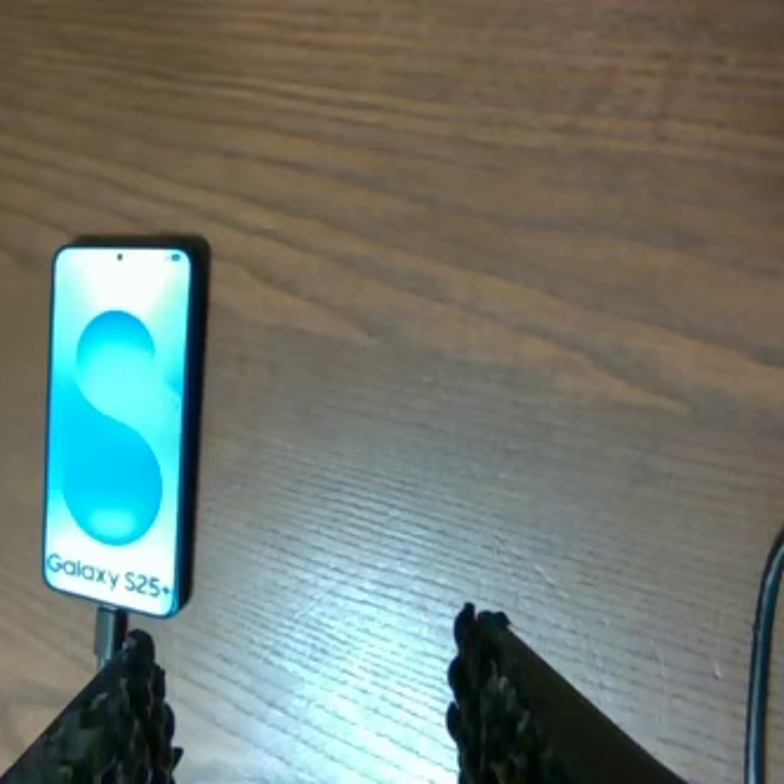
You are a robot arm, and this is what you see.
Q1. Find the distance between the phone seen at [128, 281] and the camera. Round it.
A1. Looks like 32 cm.

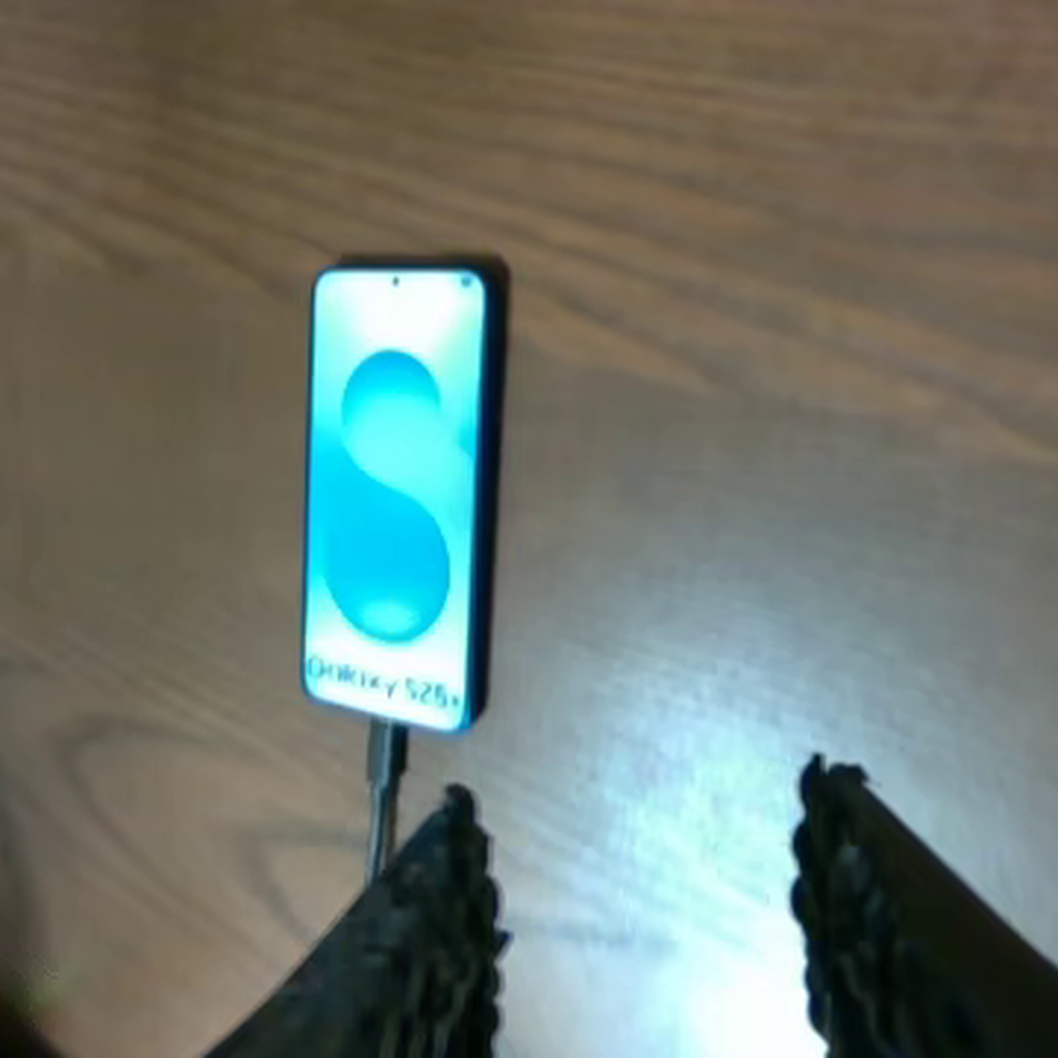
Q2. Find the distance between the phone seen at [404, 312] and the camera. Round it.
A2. Looks like 32 cm.

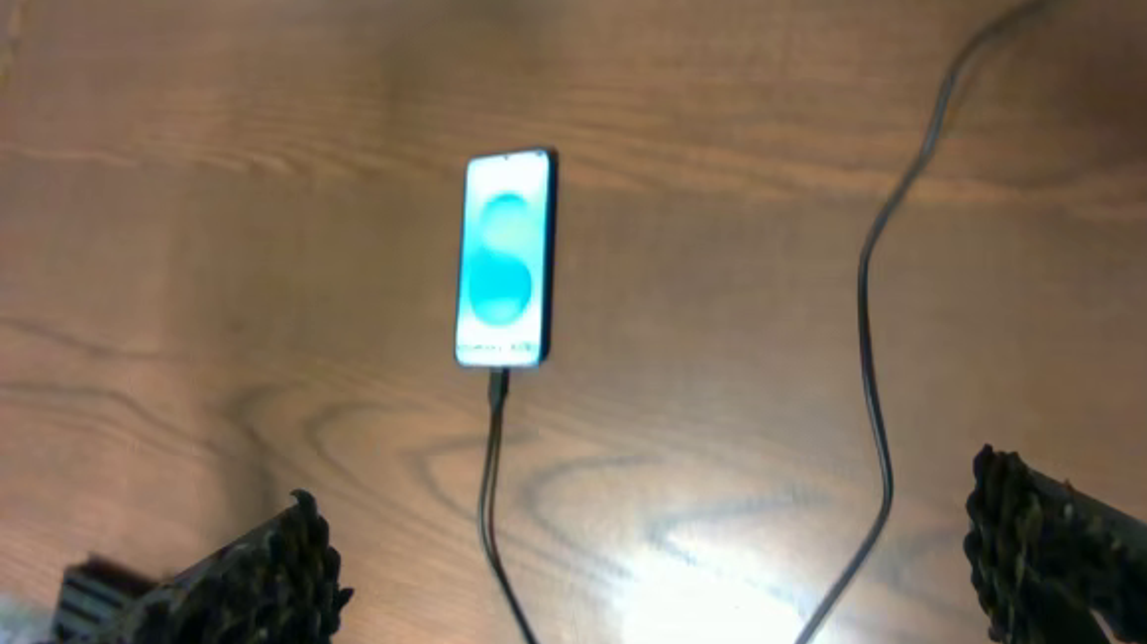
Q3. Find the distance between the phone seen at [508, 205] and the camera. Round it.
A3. Looks like 48 cm.

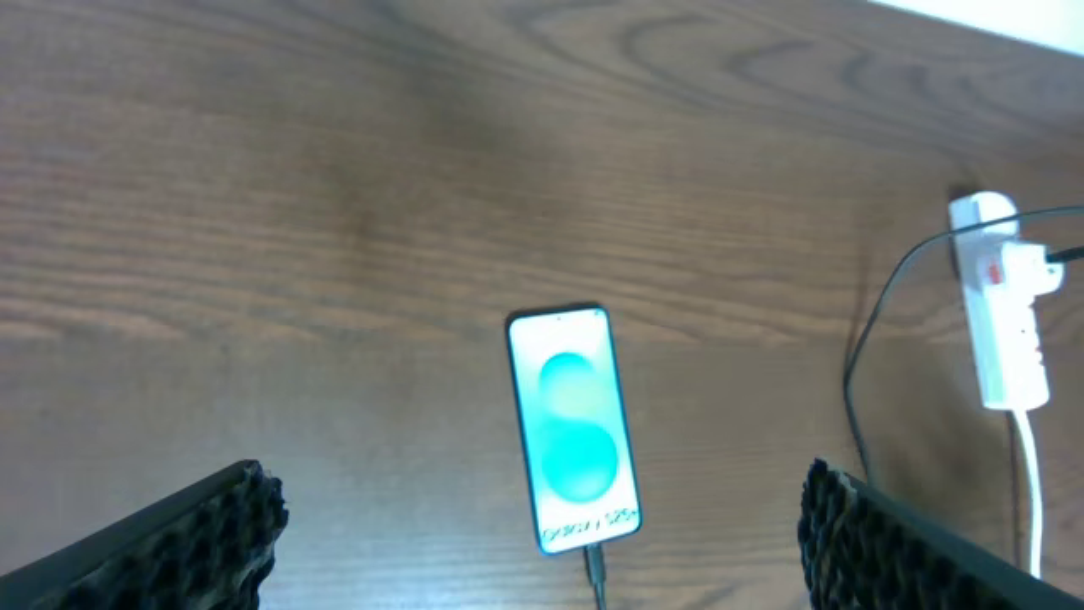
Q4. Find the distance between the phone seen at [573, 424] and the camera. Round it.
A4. Looks like 37 cm.

